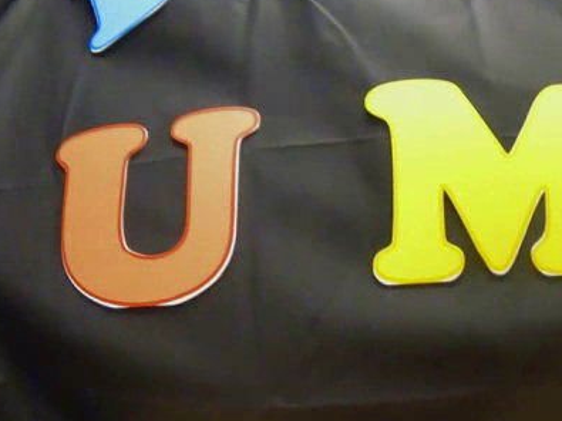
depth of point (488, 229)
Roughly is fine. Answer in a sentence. The distance between the lens and point (488, 229) is 48 centimetres.
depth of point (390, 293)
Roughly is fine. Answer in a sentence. The distance between the lens and point (390, 293) is 49 centimetres.
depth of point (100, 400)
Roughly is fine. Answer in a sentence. The distance between the lens and point (100, 400) is 57 centimetres.
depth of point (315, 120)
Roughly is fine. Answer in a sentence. The distance between the lens and point (315, 120) is 57 centimetres.
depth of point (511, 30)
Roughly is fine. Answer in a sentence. The distance between the lens and point (511, 30) is 55 centimetres.
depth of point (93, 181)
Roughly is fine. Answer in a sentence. The distance between the lens and point (93, 181) is 61 centimetres.
